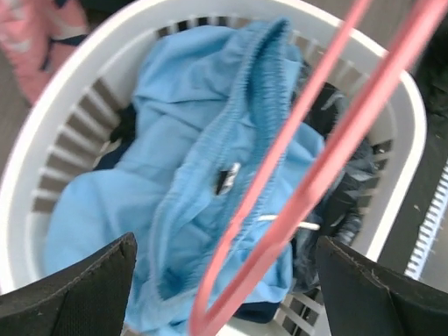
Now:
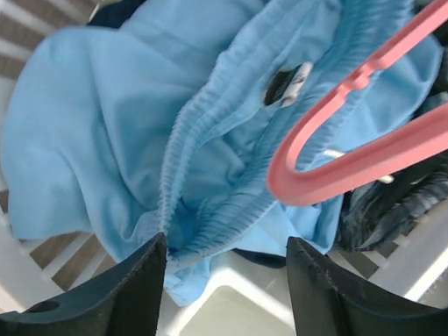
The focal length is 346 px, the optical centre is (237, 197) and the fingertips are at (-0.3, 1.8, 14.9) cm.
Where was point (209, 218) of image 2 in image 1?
[189, 276]
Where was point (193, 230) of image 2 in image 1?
[179, 288]
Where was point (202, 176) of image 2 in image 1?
[183, 252]
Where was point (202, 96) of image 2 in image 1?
[170, 196]
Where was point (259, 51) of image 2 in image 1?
[203, 163]
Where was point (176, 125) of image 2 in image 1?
[154, 217]
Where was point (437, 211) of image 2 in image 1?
[355, 241]
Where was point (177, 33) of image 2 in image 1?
[151, 163]
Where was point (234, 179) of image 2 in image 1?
[205, 249]
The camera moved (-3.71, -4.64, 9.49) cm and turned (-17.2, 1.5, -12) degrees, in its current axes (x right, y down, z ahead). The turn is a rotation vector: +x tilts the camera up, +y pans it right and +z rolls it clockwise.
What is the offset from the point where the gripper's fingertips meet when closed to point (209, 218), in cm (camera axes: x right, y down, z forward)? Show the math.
Same point in image 1: (189, 276)
Lens distortion: small
With the camera's turn undone = (189, 276) rotated by (17.2, -1.5, 12) degrees = (176, 159)
Parallax in y = 159 − 218 = -59 px
Pixels from centre = 159 − 197 = -38 px
Depth = (focal length × move down − pixels from centre × move ahead) ÷ parallax = (346 × (-4.64) − (-38) × 9.49) ÷ (-59) = (-1605.44 − (-360.62)) ÷ (-59) = -1244.82 ÷ (-59) = 21.1 cm
Right of the camera = (x − centre x) × depth ÷ focal length = (209 − 237) × 21.1 ÷ 346 = -1.7 cm
Down from the camera = (y − centre y) × depth ÷ focal length = (218 − 197) × 21.1 ÷ 346 = 1.3 cm
Offset = (right, down, depth) − fingertips = (-1.7, 1.3, 21.1) − (-0.3, 1.8, 14.9) = (-1.4, -0.5, 6.2) cm
Would closing now pinch that exact spot? no
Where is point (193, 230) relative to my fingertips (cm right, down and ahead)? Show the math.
Same point in image 1: (179, 288)
Lens distortion: small
With the camera's turn undone = (179, 288) rotated by (17.2, -1.5, 12) degrees = (165, 168)
Parallax in y = 168 − 230 = -62 px
Pixels from centre = 168 − 197 = -29 px
Depth = (focal length × move down − pixels from centre × move ahead) ÷ parallax = (346 × (-4.64) − (-29) × 9.49) ÷ (-62) = (-1605.44 − (-275.21)) ÷ (-62) = -1330.23 ÷ (-62) = 21.5 cm
Right of the camera = (x − centre x) × depth ÷ focal length = (193 − 237) × 21.5 ÷ 346 = -2.7 cm
Down from the camera = (y − centre y) × depth ÷ focal length = (230 − 197) × 21.5 ÷ 346 = 2.1 cm
Offset = (right, down, depth) − fingertips = (-2.7, 2.1, 21.5) − (-0.3, 1.8, 14.9) = (-2.4, 0.3, 6.6) cm
Would closing now pinch that exact spot? no
